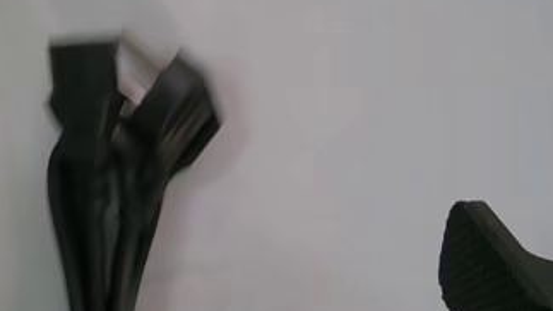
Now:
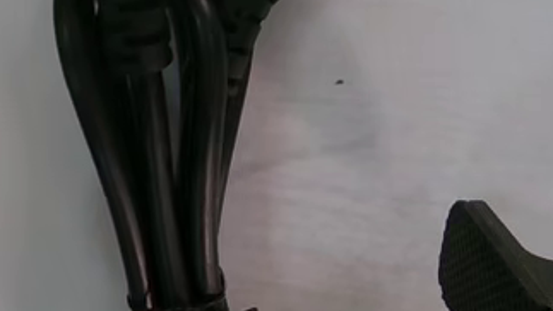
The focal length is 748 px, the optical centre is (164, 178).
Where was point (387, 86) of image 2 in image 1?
[237, 235]
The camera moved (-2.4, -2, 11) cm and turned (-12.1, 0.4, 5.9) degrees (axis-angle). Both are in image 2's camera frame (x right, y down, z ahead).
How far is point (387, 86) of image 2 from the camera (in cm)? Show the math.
Match in image 1: (237, 235)
Lens distortion: small
Without the rotation = (237, 235) rotated by (12.1, -0.4, -5.9) degrees = (230, 69)
Shift in x = 230 - 387 = -157 px
Pixels from centre = 230 - 164 = 66 px
Depth = (focal length * move right - pixels from centre * move ahead) / shift = (748 * (-2.4) - 66 * 11) / (-157) = (-1795.2 - 726) / (-157) = -2521.2 / (-157) = 16.1 cm
